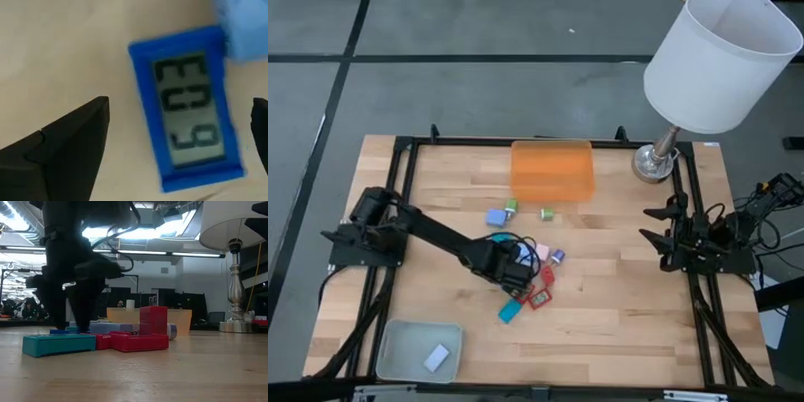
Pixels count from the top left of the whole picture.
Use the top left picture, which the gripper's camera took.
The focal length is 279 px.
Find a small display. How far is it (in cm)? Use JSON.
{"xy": [189, 109], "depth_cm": 10.9}
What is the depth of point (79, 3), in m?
0.116
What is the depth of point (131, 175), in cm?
13.0
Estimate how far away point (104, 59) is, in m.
0.120
